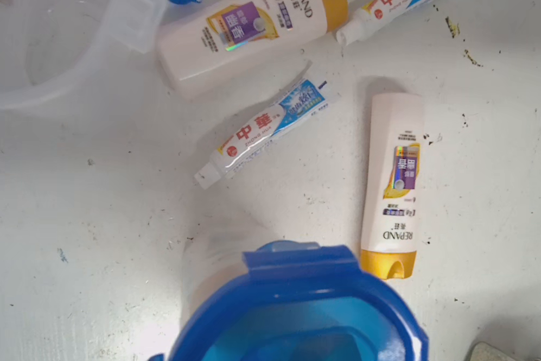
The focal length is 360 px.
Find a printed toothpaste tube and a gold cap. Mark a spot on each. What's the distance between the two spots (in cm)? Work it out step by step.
Printed toothpaste tube: pixel (304, 99), depth ≈ 24.1 cm
Gold cap: pixel (388, 265), depth ≈ 25.9 cm
Difference across the image ≈ 12.1 cm
Depth difference = 25.9 - 24.1 = 1.8 cm
Straight-line distance = √(difference across the image² + depth difference²) = √(12.1² + 1.8²) = 12.2 cm
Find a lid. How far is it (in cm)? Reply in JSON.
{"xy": [261, 348], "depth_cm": 10.7}
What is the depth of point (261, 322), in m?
0.11
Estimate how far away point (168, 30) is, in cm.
21.5
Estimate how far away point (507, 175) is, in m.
0.30
